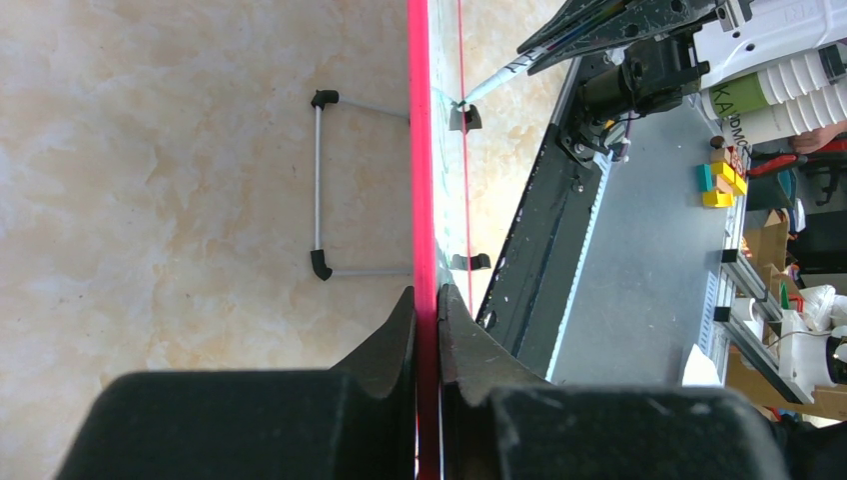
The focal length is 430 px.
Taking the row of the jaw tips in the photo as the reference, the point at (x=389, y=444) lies below it.
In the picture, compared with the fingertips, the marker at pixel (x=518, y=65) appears higher.
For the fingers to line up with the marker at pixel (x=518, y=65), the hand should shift 0.062 meters to the right.
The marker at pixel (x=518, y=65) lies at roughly 0.303 meters from the camera.
